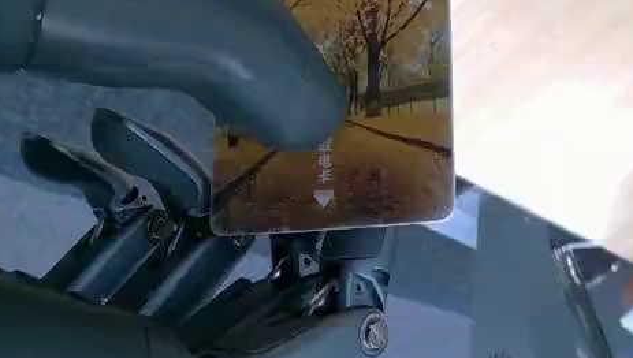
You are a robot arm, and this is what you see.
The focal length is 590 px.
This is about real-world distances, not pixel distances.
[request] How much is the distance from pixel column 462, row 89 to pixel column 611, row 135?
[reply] 7.6 centimetres
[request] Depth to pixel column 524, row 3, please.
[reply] 20.9 centimetres
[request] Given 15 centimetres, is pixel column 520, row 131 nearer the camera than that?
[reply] no
